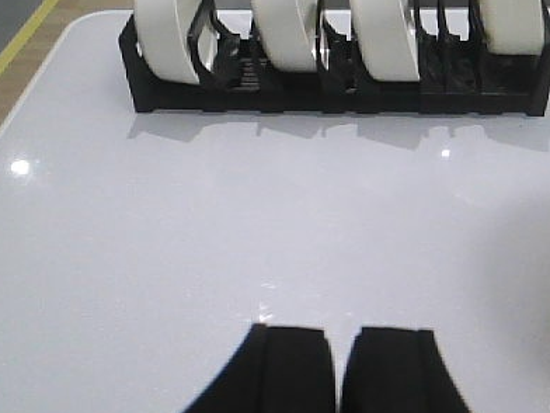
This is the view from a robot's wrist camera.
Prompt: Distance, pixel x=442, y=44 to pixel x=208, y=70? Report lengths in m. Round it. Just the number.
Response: 0.24

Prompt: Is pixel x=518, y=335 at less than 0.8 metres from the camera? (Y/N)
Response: Y

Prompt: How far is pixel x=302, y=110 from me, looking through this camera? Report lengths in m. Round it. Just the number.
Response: 0.68

